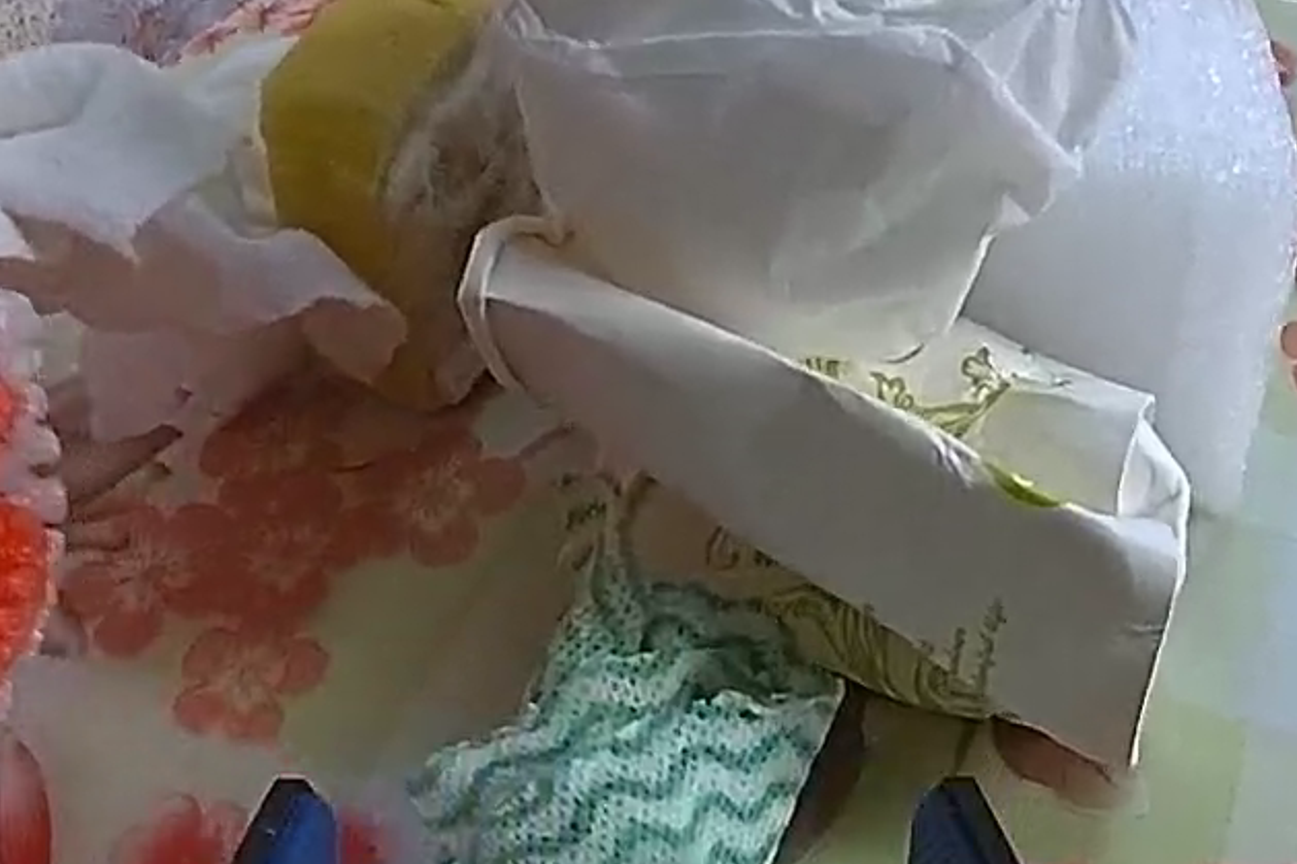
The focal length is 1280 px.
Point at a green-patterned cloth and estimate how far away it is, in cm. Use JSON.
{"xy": [605, 836], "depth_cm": 13.2}
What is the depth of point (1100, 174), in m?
0.148
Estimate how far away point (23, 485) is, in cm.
13.9
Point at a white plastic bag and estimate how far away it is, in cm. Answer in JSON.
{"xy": [799, 73], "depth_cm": 12.1}
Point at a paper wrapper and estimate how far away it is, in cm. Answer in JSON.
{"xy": [972, 491], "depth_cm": 13.5}
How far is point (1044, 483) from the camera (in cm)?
14.2
